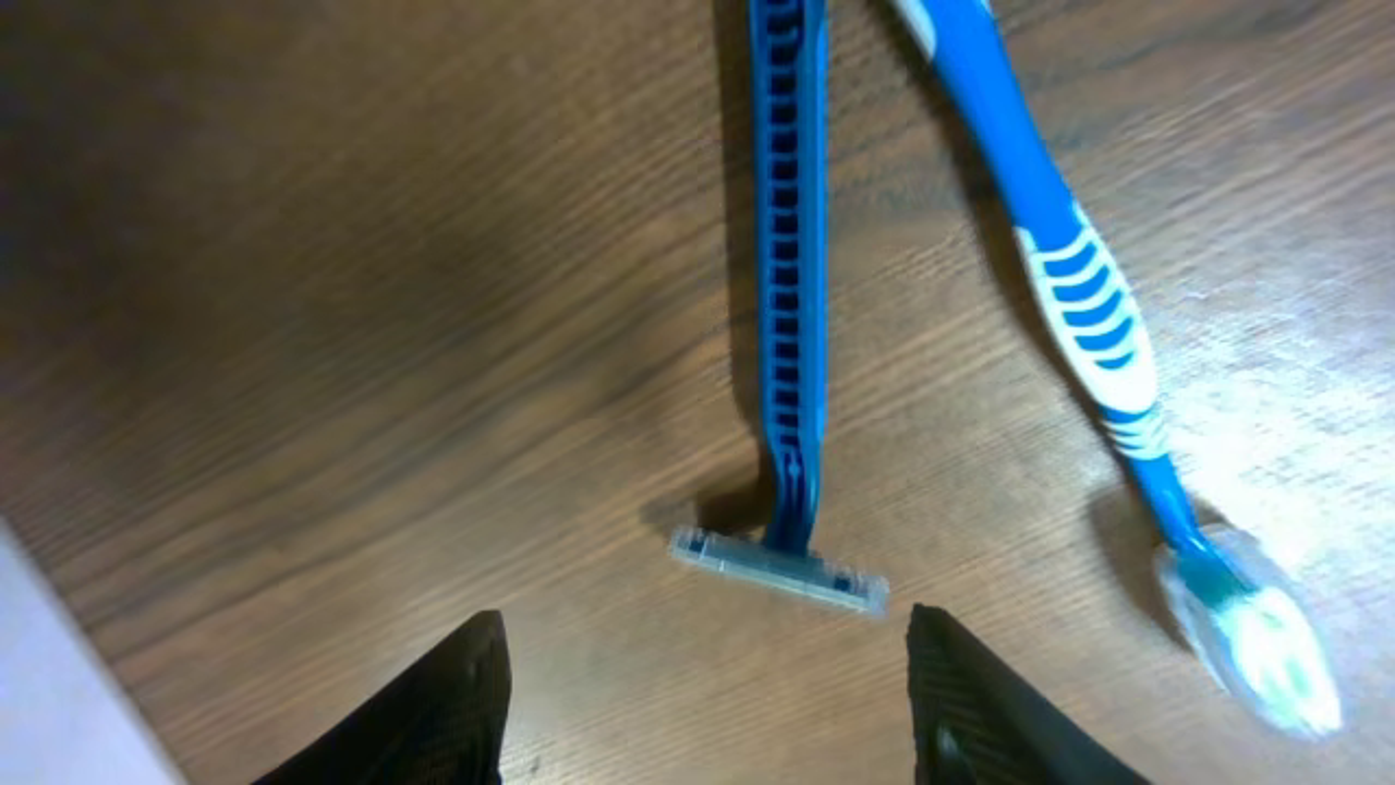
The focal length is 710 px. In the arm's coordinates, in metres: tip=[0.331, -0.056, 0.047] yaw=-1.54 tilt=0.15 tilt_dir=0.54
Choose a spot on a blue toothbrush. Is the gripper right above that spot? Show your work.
Blue toothbrush: at (1243, 620)
Going straight down, the gripper lands at: (712, 478)
Offset right in the picture ≈ 0.097 m
Offset up in the picture ≈ -0.015 m
Picture right, in the arm's axes = (cos(yaw), sin(yaw)) = (cos(-1.54), sin(-1.54)) = (0.031, -1.000)
Picture up, in the arm's axes = (-sin(yaw), cos(yaw)) = (1.000, 0.031)
Move = offset right × picture right + offset up × picture up = 0.097 × (0.031, -1.000) + (-0.015) × (1.000, 0.031) = (-0.012, -0.097) m
New position = tip + move = (0.331, -0.056) + (-0.012, -0.097) = (0.319, -0.153) m
Length of the move = √((-0.012)² + (-0.097)²) = 0.098 m
Lined up (within 0.02 m)? 0.098 ≥ 0.02, so no
